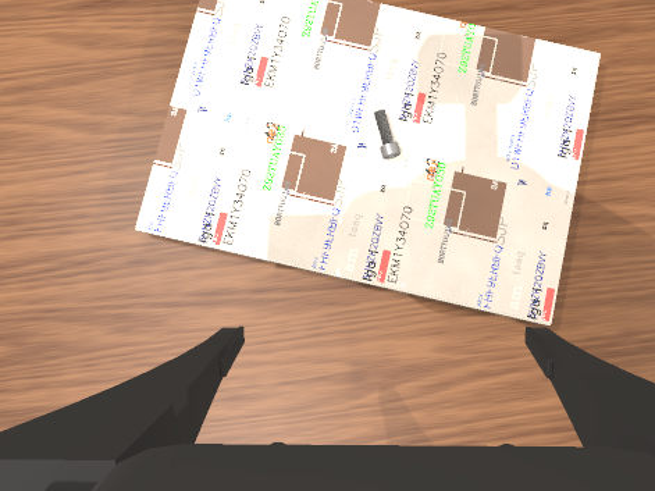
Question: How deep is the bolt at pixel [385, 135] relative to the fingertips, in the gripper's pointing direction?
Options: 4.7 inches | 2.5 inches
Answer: 4.7 inches

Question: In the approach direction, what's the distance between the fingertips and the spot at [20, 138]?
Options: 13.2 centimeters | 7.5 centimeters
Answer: 13.2 centimeters

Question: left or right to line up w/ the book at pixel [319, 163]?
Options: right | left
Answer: left

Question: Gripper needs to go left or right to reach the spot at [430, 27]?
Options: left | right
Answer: right

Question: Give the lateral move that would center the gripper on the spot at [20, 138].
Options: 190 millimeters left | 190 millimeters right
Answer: 190 millimeters left

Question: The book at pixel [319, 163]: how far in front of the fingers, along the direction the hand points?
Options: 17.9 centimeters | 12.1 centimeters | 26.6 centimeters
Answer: 12.1 centimeters

